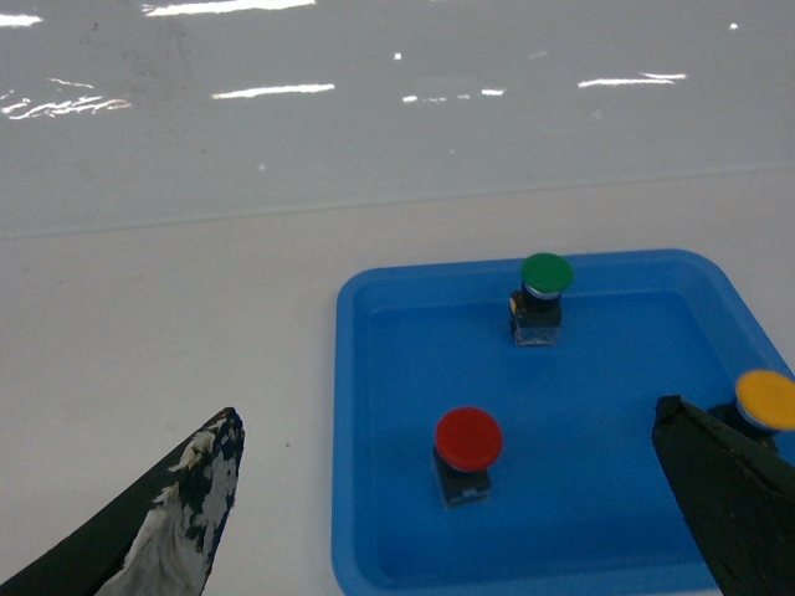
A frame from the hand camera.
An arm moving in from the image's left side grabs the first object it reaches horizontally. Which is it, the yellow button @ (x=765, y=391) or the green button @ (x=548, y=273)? the green button
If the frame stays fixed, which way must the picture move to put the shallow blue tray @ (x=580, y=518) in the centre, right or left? left
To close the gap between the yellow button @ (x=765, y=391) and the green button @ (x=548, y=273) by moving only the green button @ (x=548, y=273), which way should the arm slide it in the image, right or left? right
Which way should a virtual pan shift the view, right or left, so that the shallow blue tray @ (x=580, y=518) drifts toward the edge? left
